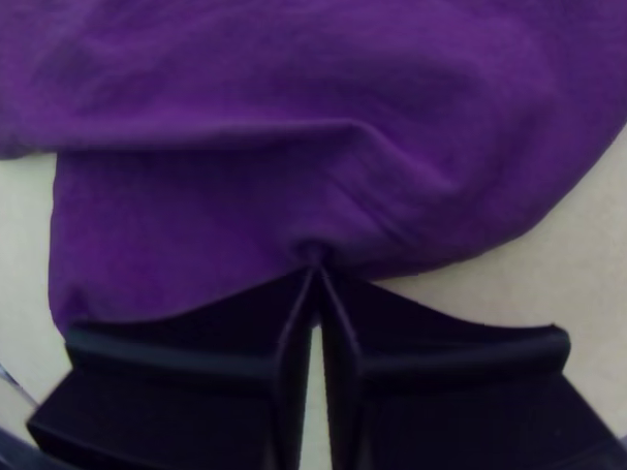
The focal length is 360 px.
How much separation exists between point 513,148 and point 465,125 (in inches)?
0.70

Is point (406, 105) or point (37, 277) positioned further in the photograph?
point (37, 277)

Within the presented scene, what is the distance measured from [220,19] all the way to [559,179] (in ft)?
0.424

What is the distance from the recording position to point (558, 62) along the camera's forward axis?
3.46 inches

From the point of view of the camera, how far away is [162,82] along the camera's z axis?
115 mm

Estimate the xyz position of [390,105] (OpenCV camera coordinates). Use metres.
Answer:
(0.024, -0.039, 0.102)

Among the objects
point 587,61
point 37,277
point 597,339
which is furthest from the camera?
point 37,277

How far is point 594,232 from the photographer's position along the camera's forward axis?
0.336 ft

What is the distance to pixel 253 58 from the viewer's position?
107 millimetres

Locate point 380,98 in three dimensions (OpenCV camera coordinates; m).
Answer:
(0.021, -0.042, 0.102)

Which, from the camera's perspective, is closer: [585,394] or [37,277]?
[585,394]

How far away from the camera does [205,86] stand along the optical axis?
11.2cm

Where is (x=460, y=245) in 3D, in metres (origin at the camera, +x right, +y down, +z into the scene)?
(0.046, 0.004, 0.105)

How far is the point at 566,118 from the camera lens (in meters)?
0.090

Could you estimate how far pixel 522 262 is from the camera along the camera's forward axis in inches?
4.37

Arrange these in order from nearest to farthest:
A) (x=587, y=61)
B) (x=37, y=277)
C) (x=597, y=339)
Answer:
(x=587, y=61) → (x=597, y=339) → (x=37, y=277)

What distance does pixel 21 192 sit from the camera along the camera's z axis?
161mm

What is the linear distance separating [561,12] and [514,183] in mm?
66

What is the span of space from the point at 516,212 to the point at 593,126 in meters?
0.042

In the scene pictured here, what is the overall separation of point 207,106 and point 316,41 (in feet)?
0.143

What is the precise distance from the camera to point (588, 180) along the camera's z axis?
99 mm

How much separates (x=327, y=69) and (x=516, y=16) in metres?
0.070
